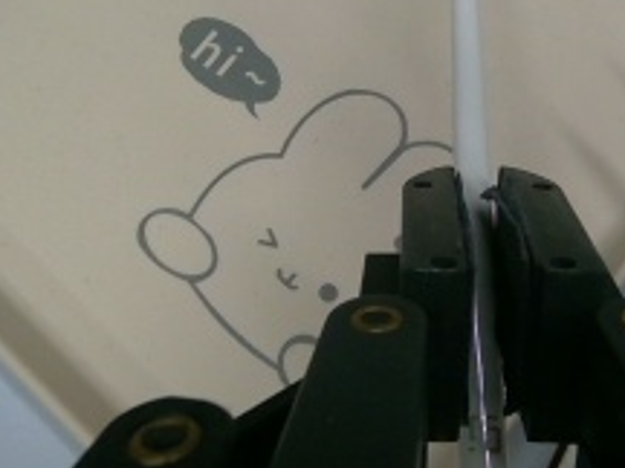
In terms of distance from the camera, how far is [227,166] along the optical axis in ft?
0.55

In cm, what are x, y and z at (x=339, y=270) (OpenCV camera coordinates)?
(0.7, 0.9, 15.7)

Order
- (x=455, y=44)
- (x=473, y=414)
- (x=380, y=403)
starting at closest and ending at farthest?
(x=380, y=403)
(x=473, y=414)
(x=455, y=44)

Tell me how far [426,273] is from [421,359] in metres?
0.01

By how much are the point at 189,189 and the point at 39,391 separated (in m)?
0.06

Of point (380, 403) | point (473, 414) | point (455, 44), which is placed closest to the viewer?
point (380, 403)

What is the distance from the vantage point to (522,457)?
13.1 centimetres

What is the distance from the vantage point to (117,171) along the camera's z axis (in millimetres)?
170

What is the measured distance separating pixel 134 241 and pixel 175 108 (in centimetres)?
3.6

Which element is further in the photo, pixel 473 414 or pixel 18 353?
pixel 18 353

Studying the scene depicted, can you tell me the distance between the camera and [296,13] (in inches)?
6.88

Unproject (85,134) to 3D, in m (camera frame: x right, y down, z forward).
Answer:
(-0.057, -0.026, 0.173)

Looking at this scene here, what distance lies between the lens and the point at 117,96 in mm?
174

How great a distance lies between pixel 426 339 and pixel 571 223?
30 millimetres

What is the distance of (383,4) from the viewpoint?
173 mm

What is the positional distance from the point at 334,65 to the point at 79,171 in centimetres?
7.1

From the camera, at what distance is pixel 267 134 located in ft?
0.55

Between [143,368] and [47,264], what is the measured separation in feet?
0.12

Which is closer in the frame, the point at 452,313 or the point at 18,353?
the point at 452,313

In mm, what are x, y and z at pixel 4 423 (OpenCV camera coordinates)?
(-69, 43, 160)

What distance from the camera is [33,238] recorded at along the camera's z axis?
168 millimetres

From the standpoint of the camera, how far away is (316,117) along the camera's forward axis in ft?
0.55

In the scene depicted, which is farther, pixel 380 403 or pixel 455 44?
pixel 455 44
